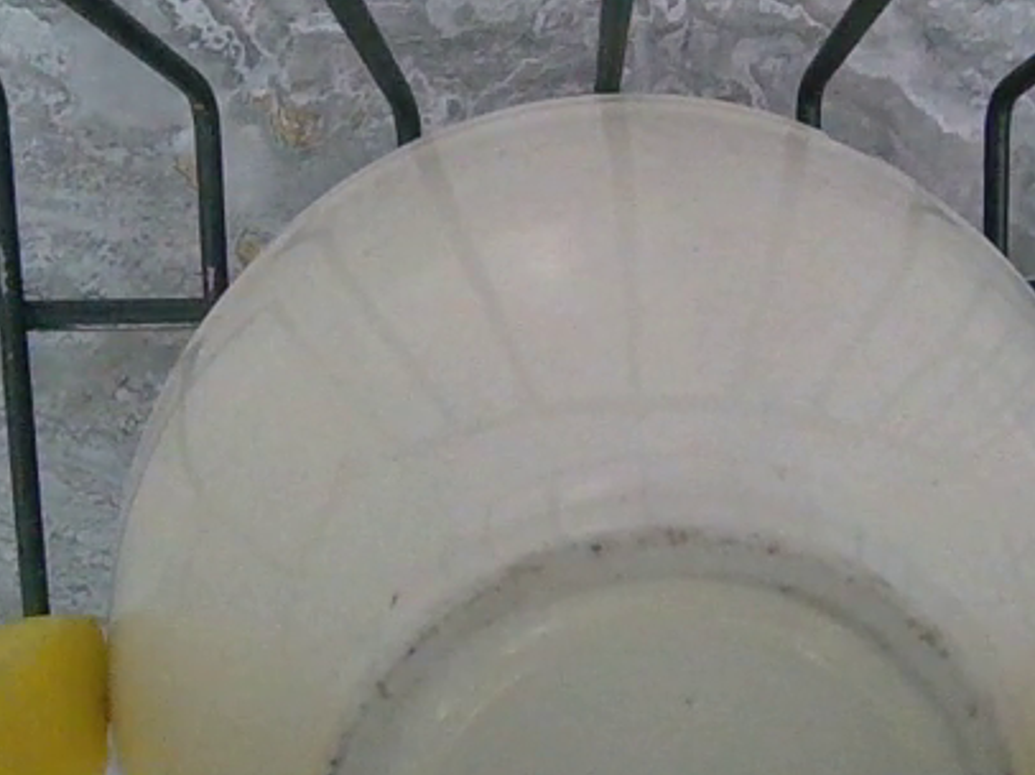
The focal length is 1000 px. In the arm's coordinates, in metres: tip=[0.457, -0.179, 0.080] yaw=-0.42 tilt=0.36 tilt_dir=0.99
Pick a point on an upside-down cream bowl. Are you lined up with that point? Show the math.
Upside-down cream bowl: at (636, 503)
Where the gripper would land: (623, 676)
Error right in the picture ≈ 0.000 m
Error up in the picture ≈ 0.023 m
Picture right, in the arm's axes = (cos(yaw), sin(yaw)) = (cos(-0.42), sin(-0.42)) = (0.913, -0.408)
Picture up, in the arm's axes = (-sin(yaw), cos(yaw)) = (0.408, 0.913)
Move = error right * picture right + error up * picture up = 0.000 * (0.913, -0.408) + 0.023 * (0.408, 0.913) = (0.009, 0.021) m
Goal = tip + move = (0.457, -0.179) + (0.009, 0.021) = (0.466, -0.158) m
Length of the move = sqrt(0.009^2 + 0.021^2) = 0.023 m
Lined up (within 0.02 m)? 0.023 >= 0.02, so no
